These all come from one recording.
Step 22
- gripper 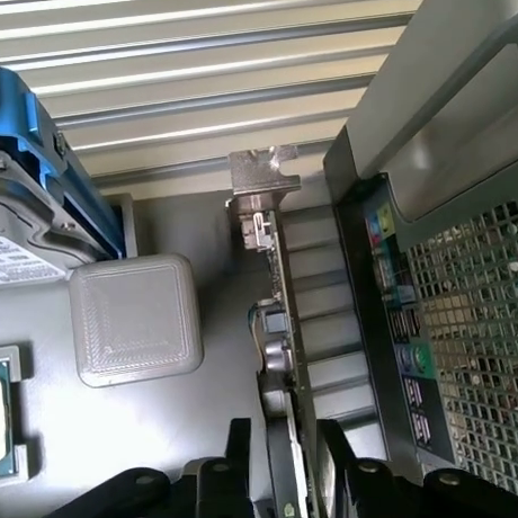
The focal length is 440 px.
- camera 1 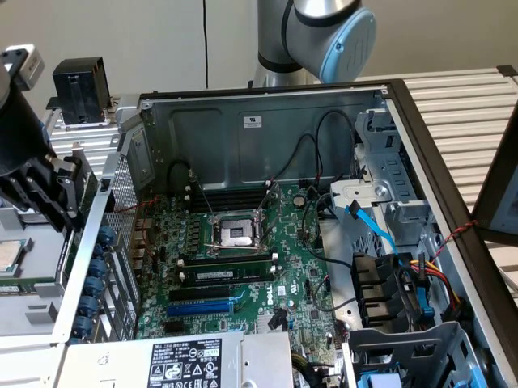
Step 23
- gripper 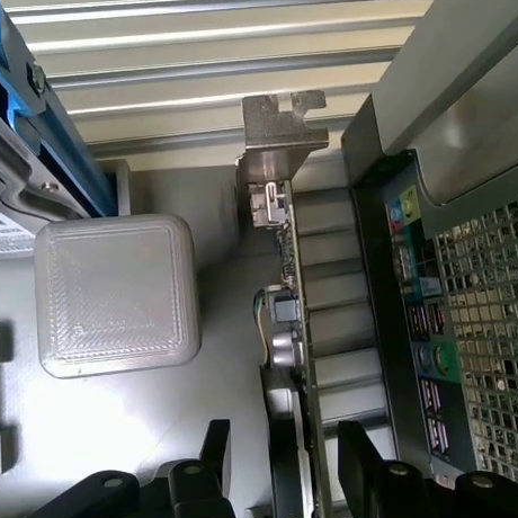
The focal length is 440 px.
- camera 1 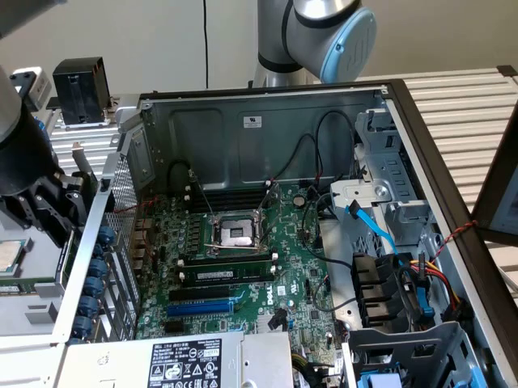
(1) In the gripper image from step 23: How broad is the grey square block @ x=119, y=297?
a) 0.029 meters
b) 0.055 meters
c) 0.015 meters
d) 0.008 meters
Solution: a
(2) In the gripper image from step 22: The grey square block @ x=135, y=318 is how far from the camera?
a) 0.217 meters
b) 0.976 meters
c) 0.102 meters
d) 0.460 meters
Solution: c
